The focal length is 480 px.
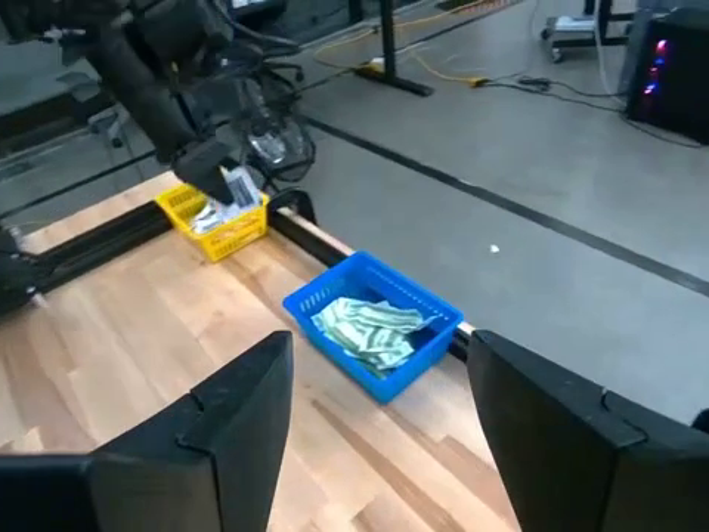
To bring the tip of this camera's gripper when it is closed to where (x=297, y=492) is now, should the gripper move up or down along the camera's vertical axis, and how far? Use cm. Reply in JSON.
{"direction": "down", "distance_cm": 17.3}

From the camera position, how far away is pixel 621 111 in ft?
8.78

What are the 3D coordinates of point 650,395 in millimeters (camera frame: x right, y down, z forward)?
(838, 366, 1364)

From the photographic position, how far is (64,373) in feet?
1.74

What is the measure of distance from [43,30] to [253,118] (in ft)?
6.06

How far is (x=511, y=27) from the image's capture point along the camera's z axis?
3982 mm

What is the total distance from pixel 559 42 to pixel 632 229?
204.6 centimetres

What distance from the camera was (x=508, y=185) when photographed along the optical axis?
225.2 cm

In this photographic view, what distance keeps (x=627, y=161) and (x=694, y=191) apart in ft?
1.08

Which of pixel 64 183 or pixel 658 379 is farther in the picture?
pixel 64 183

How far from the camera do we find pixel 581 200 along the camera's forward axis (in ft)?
6.92

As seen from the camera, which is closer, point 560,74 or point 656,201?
point 656,201

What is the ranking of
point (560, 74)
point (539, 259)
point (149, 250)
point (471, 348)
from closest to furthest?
point (471, 348) < point (149, 250) < point (539, 259) < point (560, 74)

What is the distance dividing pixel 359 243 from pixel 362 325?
155.9 centimetres

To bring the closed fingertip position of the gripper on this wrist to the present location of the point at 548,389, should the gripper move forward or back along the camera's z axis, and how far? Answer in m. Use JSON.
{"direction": "back", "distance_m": 0.034}

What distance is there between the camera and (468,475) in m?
0.40

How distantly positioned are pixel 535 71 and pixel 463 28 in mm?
1178

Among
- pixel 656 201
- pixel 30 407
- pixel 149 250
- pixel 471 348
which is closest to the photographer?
pixel 471 348

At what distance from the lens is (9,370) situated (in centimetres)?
54.2

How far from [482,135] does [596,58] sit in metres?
1.31

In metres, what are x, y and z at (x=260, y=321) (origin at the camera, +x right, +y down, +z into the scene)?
(-0.110, 0.065, 0.558)

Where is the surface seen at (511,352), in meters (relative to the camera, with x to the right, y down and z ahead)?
(0.030, 0.016, 0.092)

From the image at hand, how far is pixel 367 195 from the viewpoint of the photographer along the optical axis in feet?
7.61

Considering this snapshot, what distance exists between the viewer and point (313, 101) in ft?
10.84

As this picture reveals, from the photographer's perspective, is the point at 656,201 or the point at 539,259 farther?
the point at 656,201

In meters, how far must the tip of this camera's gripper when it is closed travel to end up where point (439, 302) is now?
0.37

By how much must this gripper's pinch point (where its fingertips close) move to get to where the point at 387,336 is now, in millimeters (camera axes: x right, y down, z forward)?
(25, 50, 361)
